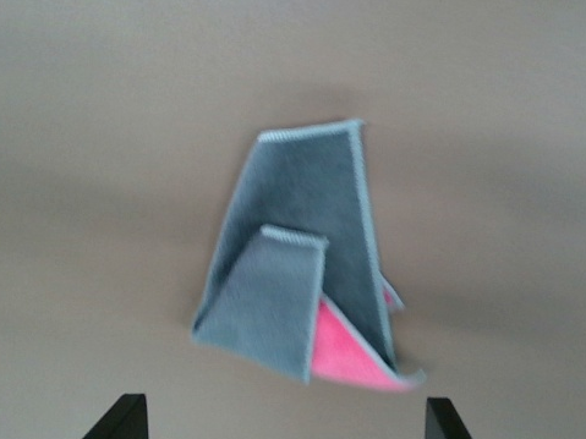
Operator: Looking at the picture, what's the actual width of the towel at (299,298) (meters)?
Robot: ~0.128 m
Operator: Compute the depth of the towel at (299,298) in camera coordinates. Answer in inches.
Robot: ~12.6 in
